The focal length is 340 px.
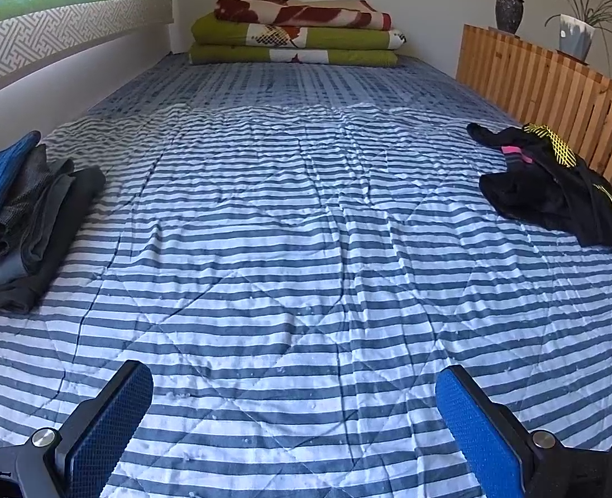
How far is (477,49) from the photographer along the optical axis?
1121 millimetres

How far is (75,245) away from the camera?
0.38 m

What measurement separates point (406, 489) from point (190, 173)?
1.667 ft

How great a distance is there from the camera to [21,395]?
0.725 ft

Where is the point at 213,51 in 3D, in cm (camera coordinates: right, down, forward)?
(-38.1, -84.0, 124.9)

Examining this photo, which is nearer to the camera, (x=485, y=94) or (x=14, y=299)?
(x=14, y=299)

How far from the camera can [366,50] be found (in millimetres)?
1261

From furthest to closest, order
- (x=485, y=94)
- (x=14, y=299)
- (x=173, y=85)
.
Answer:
(x=485, y=94)
(x=173, y=85)
(x=14, y=299)

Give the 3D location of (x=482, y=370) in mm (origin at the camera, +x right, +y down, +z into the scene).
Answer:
(164, 110, 275)

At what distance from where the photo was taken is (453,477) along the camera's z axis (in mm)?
202

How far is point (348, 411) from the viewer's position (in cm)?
24.9

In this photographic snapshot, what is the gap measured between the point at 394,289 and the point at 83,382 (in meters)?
0.32

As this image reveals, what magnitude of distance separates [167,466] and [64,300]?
0.22 meters

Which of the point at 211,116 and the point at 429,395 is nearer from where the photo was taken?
the point at 429,395

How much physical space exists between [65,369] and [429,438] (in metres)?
0.33

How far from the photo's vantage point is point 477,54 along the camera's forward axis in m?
1.13

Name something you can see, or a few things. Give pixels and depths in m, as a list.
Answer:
- blue-and-white striped quilt [293, 228]: 0.411 m

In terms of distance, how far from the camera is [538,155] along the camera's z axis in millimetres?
522
